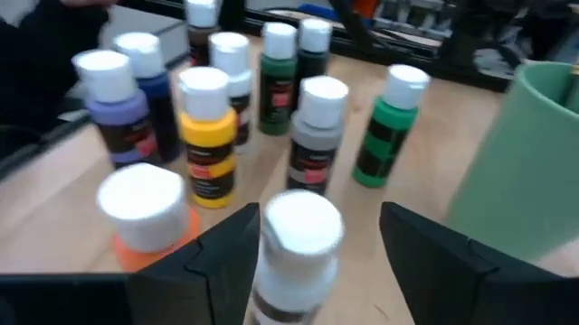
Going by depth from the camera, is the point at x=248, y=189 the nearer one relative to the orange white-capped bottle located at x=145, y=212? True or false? False.
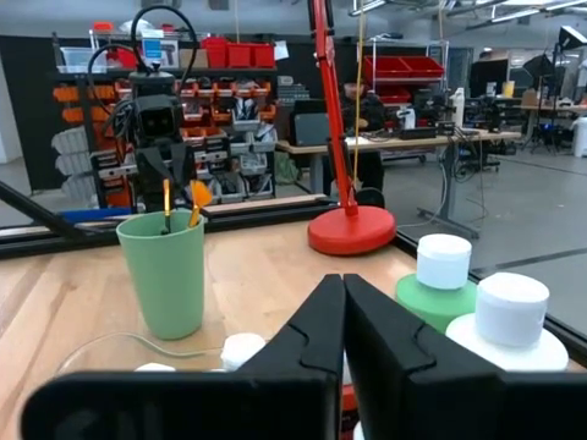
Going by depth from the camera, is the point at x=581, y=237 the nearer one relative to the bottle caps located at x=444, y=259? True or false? False.
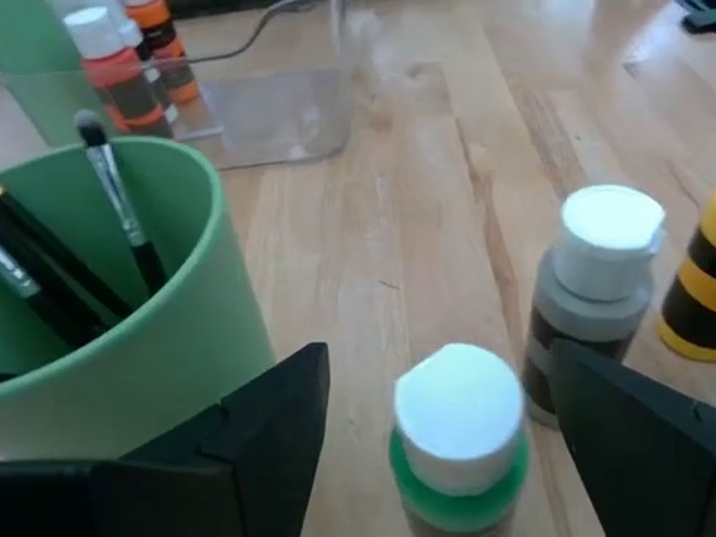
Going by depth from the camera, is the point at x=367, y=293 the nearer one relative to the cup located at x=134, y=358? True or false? False.
